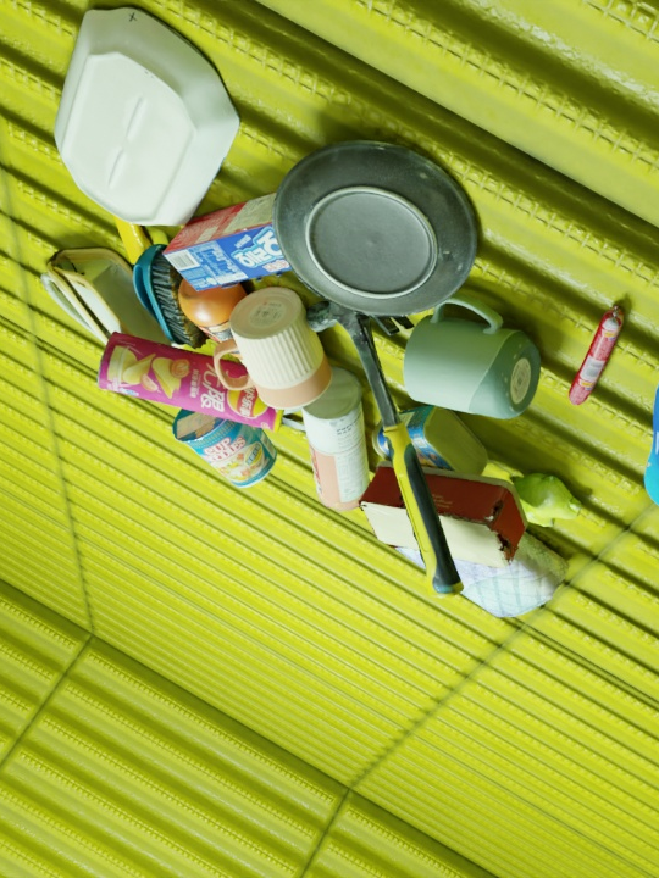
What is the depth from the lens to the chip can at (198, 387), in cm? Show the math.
Edge pixels: (98, 369), (279, 414)
True size across the view ≈ 21.4 cm
Size in pixels = √((279 - 98)² + (414 - 369)²) = 187 px
Focal length ≈ 1120 px
Distance = focal length · true size / size in pixels = 1120 · 21.4 / 187 = 128.2 cm
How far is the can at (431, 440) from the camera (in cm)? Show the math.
Edge pixels: (374, 437), (488, 459)
True size across the view ≈ 12.7 cm
Size in pixels = √((488 - 374)² + (459 - 437)²) = 116 px
Distance = focal length · true size / size in pixels = 1120 · 12.7 / 116 = 122.6 cm
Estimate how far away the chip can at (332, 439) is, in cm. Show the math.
Edge pixels: (333, 367), (346, 511)
True size across the view ≈ 16.9 cm
Size in pixels = √((346 - 333)² + (511 - 367)²) = 145 px
Distance = focal length · true size / size in pixels = 1120 · 16.9 / 145 = 130.5 cm
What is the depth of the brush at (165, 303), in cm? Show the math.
Edge pixels: (144, 251), (197, 347)
True size across the view ≈ 12.1 cm
Size in pixels = √((197 - 144)² + (347 - 251)²) = 110 px
Distance = focal length · true size / size in pixels = 1120 · 12.1 / 110 = 123.2 cm
